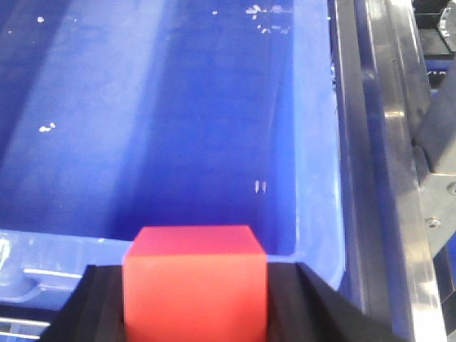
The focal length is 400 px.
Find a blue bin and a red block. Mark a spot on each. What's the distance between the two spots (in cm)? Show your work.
Blue bin: pixel (139, 147), depth ≈ 38.6 cm
Red block: pixel (195, 306), depth ≈ 9.3 cm
Gap across the image ≈ 8.0 cm
Depth gap = 38.6 - 9.3 = 29.3 cm
Total distance = √(gap across the image² + depth gap²) = √(8.0² + 29.3²) = 30.4 cm
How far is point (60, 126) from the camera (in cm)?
40.6
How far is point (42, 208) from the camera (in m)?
0.360
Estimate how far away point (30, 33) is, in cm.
48.3
